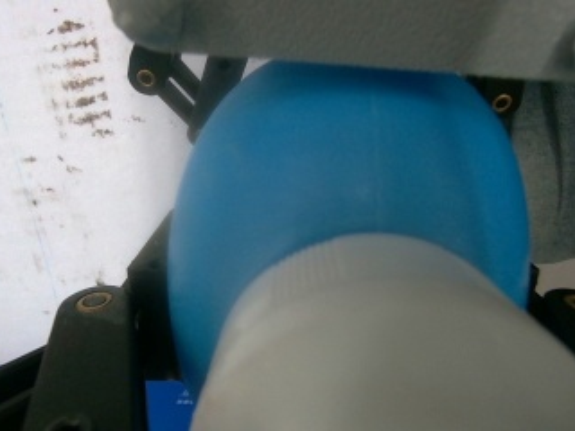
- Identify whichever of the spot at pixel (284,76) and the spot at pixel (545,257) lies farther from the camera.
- The spot at pixel (545,257).
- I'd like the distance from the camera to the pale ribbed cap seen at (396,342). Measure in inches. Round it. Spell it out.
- Two inches.
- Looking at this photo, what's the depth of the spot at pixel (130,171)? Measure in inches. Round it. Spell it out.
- Ten inches.
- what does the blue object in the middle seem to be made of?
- smooth plastic, it seems
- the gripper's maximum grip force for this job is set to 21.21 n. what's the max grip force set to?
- the maximum grip force is set to 21.21 n.
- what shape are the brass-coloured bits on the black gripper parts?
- round, like small rings
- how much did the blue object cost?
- can't tell from the photo
